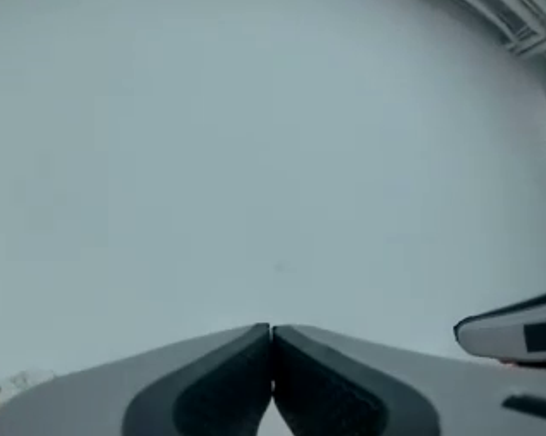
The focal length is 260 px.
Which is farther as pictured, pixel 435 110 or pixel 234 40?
pixel 435 110

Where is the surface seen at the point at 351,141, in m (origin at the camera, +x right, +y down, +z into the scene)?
(0.305, -0.296, 0.955)

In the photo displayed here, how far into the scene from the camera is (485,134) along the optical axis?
4.104ft

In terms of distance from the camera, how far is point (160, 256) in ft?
2.428

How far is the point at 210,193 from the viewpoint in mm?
794

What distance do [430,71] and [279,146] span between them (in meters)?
1.026

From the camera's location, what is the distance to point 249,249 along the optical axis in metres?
0.817

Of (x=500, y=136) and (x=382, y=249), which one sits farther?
(x=500, y=136)

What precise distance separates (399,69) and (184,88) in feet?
3.288

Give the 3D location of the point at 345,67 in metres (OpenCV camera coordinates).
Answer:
(0.313, -0.639, 0.977)

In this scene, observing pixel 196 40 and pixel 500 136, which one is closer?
pixel 196 40

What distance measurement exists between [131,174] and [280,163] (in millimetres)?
485

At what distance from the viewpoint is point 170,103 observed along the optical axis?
2.530 ft

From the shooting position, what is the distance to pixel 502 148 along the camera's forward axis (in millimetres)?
1305

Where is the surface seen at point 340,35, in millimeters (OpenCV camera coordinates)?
(308, -822, 988)

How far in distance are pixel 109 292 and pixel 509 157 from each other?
223.2cm

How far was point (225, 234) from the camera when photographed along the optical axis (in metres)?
0.799

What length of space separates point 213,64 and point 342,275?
0.888 m

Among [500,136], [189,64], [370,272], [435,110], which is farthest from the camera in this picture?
[500,136]

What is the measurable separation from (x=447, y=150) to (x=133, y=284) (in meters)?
1.452

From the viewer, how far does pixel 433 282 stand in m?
1.027

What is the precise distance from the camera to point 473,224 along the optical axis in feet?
3.748

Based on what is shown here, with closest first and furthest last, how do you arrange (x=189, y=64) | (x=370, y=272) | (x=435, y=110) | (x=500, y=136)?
(x=189, y=64), (x=370, y=272), (x=435, y=110), (x=500, y=136)
